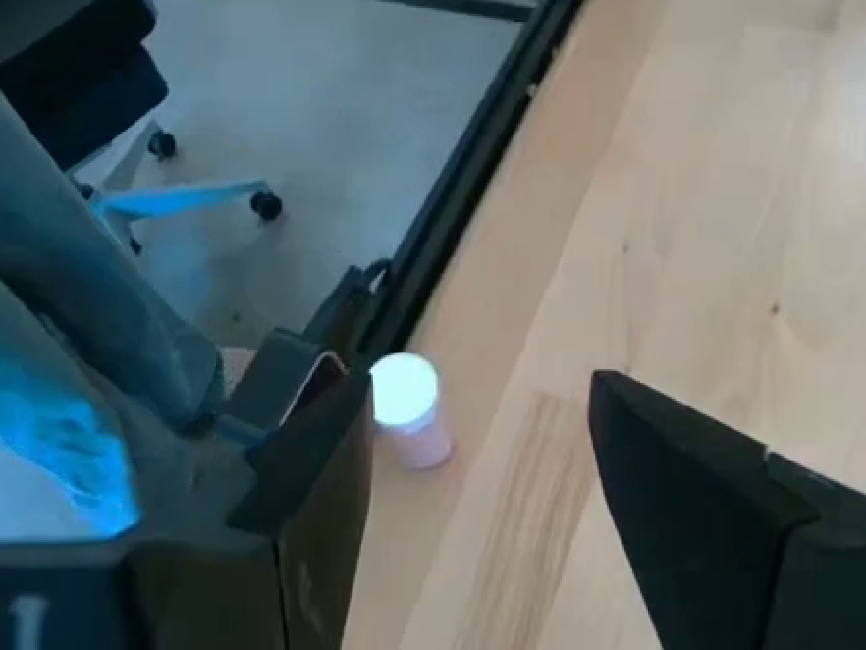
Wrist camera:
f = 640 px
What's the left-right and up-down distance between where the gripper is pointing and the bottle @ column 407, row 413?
left 1.8 cm, then down 5.7 cm

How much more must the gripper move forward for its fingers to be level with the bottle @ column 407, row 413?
8.8 cm

